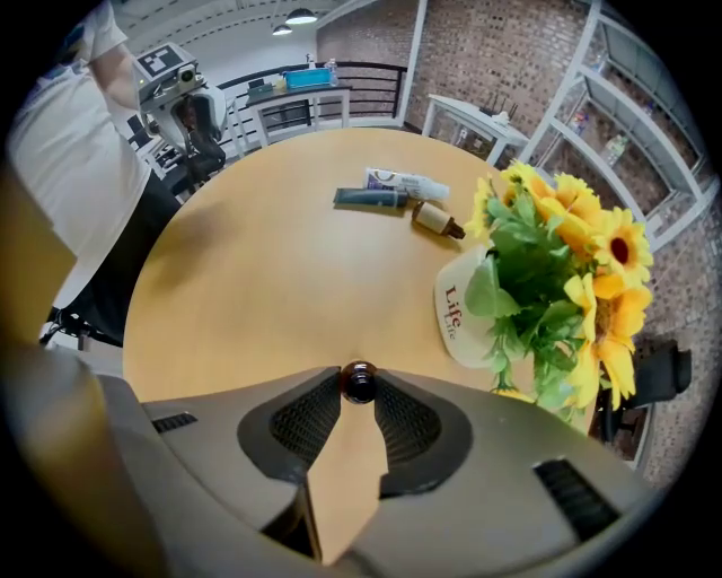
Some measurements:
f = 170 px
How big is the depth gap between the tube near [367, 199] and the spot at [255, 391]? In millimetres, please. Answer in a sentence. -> My estimate is 178 mm.
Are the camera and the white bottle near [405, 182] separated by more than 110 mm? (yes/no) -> yes
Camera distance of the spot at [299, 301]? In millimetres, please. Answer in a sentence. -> I'd say 191 mm.
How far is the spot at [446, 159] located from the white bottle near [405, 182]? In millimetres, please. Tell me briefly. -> Around 248 mm.
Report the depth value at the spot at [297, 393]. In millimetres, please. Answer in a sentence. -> That's 69 mm.
